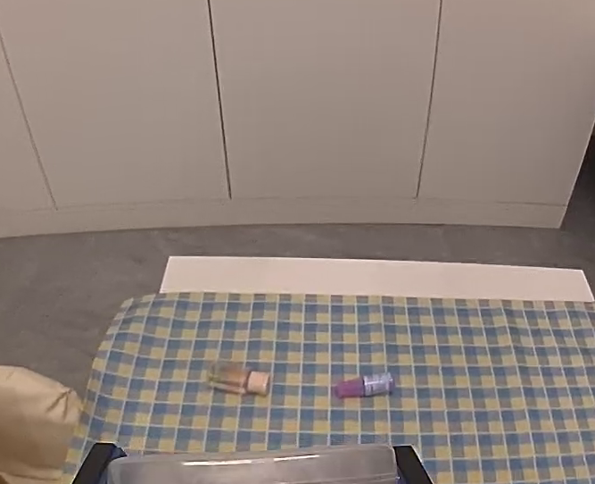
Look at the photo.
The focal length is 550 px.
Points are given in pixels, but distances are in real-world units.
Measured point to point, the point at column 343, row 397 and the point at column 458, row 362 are 0.134 m apart.
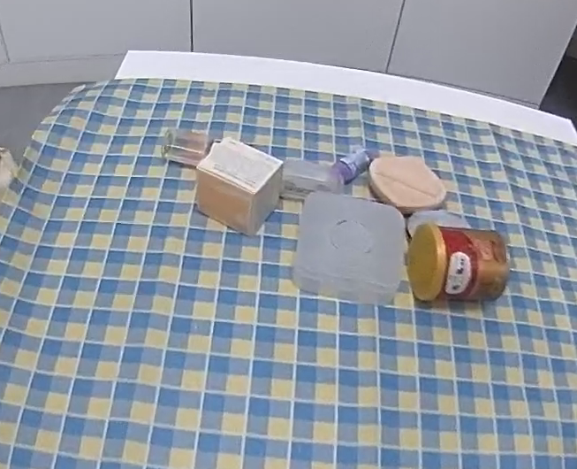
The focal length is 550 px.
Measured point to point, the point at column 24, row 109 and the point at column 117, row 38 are 0.290 m apart.
